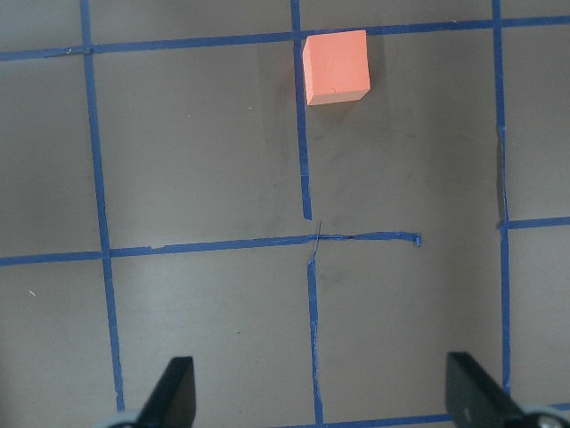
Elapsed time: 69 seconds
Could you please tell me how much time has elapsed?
The elapsed time is 69 seconds.
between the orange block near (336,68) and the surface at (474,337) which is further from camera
The surface at (474,337)
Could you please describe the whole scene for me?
A flat grey surface is marked with a grid of blue lines, some of which are broken or incomplete. A single pinkish-orange block sits near the top of the view. Dark, blurry gripper parts are visible at the bottom edge.
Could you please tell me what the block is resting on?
The block is resting on a grey surface marked with blue lines.
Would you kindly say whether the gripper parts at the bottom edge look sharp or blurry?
They look blurry.
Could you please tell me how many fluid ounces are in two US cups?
16 fluid ounces
